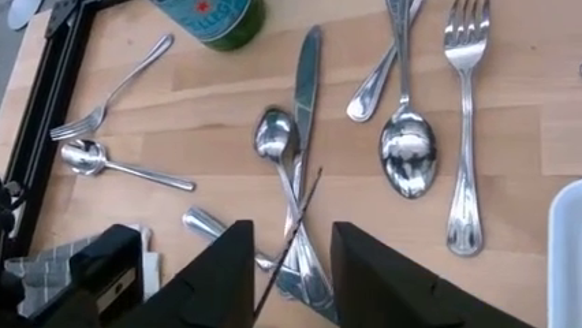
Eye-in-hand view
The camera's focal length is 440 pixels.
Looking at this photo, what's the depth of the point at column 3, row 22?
2819 millimeters.
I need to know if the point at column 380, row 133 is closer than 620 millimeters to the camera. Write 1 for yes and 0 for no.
1
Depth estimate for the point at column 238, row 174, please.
398 millimeters.
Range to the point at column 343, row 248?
94 millimeters.
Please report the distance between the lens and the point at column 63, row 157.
518 millimeters.
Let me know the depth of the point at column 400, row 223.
317 millimeters.
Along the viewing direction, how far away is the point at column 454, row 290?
73 millimeters.
